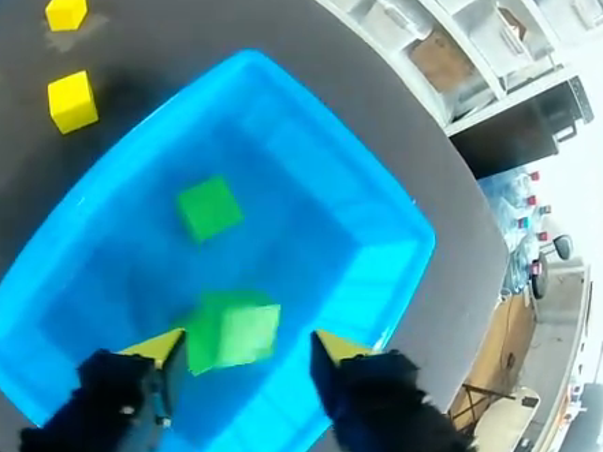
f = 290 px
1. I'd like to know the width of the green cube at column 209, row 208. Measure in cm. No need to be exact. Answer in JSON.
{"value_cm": 3}
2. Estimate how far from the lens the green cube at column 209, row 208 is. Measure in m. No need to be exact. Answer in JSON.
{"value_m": 0.16}
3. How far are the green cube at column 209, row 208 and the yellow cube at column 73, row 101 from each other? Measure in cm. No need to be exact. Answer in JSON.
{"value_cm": 12}
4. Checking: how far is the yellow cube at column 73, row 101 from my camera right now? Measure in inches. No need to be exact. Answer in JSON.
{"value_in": 6}
